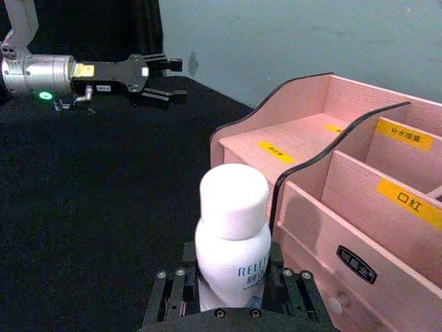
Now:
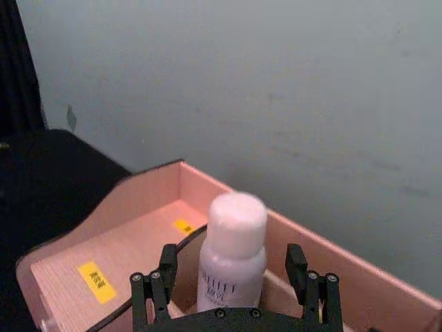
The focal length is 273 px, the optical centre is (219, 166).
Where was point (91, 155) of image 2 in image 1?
[213, 94]
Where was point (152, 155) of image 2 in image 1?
hidden
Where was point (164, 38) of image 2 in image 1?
out of view
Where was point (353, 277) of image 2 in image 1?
out of view
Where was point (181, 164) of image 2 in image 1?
[331, 76]
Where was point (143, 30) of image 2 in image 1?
out of view
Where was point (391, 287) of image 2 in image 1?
out of view
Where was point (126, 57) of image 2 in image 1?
out of view
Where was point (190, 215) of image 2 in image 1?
[336, 123]
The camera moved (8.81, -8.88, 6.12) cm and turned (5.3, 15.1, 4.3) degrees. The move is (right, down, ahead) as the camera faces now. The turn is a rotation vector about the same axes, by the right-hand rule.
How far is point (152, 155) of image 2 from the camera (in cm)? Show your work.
Same point in image 1: hidden, so can't triangulate
Depth ≈ 52.1 cm
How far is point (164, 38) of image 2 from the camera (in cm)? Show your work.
Same point in image 1: out of view, so can't triangulate
Depth ≈ 39.8 cm
